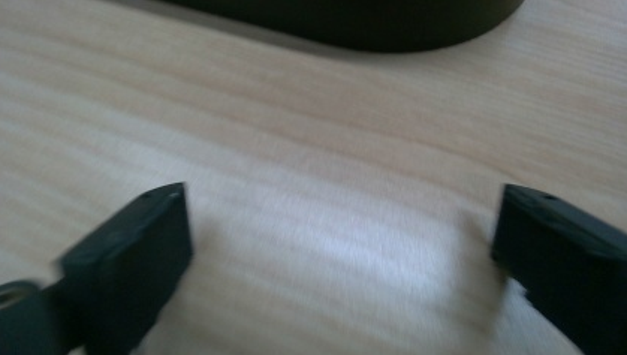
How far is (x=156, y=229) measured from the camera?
0.213 ft

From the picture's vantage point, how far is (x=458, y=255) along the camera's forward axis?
9.9 centimetres

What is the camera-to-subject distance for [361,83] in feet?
0.411

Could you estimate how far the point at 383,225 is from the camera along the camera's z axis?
10.3 cm

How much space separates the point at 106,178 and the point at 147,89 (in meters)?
0.038

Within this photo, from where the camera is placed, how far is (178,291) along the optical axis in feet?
0.311

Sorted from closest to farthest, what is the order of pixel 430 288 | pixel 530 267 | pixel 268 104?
pixel 530 267, pixel 430 288, pixel 268 104

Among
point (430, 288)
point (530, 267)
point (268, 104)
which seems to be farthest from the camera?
point (268, 104)

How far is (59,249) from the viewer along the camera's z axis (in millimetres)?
100

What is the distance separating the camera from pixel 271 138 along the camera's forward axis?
0.116m

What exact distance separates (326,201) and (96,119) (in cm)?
9.0

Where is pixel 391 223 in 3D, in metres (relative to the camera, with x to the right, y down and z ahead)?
(0.025, 0.015, 0.103)

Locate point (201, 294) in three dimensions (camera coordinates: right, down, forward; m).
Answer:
(-0.033, 0.034, 0.095)

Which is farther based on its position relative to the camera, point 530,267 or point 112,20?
point 112,20

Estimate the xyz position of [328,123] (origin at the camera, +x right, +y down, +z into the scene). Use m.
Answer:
(0.005, -0.019, 0.118)

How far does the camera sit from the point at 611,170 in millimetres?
110

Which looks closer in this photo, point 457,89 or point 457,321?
point 457,321

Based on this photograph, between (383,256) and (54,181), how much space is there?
0.368 ft

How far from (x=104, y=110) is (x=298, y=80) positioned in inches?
2.91

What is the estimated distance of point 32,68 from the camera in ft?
0.423

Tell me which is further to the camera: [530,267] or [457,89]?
[457,89]

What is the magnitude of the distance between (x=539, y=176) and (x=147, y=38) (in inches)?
6.26

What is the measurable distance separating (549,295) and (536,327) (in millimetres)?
30
